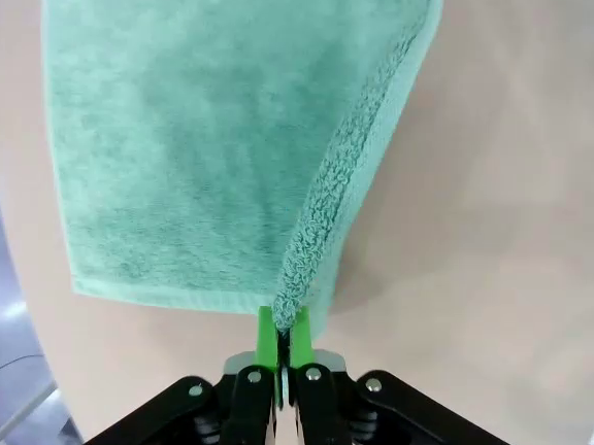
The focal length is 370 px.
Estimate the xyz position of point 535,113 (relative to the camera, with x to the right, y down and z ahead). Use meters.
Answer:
(0.151, -0.069, 0.196)

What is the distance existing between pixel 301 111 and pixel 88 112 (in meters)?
0.167

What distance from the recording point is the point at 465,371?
251mm

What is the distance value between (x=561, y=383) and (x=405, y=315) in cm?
16.6

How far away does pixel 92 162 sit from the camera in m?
0.261

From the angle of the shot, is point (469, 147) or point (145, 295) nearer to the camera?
point (469, 147)

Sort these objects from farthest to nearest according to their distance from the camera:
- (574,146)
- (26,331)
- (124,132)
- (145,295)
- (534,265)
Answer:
(26,331)
(145,295)
(124,132)
(534,265)
(574,146)

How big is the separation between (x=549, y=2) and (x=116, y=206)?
345 mm

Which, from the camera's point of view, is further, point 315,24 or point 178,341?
point 178,341

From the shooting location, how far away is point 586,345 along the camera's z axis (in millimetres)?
227

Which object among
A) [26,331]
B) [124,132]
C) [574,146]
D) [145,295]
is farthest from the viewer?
[26,331]

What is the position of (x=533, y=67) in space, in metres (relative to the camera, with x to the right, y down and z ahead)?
(0.150, -0.098, 0.188)

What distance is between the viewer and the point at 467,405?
10.18 inches

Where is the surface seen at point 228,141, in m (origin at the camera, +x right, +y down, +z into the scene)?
(-0.044, -0.053, 0.236)

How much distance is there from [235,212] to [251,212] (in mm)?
11

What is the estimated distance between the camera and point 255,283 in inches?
10.25

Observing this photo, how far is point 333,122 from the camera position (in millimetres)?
221

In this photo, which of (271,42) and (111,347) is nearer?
(271,42)

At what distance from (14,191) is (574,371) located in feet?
1.748

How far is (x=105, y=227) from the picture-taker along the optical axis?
27.3 cm

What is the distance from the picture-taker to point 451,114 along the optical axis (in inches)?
8.19

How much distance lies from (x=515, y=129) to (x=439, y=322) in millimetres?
141

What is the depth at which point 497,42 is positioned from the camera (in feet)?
0.621
